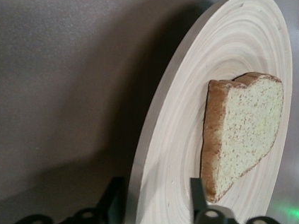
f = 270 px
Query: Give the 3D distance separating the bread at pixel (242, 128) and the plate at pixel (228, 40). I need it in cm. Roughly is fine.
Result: Approximately 9cm.
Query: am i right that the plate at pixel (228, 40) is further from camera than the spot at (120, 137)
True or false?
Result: True
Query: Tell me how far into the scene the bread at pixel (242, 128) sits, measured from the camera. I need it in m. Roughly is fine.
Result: Roughly 0.26m.
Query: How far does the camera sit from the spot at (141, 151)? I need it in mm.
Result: I'd estimate 143mm.
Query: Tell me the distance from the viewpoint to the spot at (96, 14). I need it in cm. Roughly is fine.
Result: Depth: 16cm.
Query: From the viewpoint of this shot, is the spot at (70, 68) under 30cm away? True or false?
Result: True
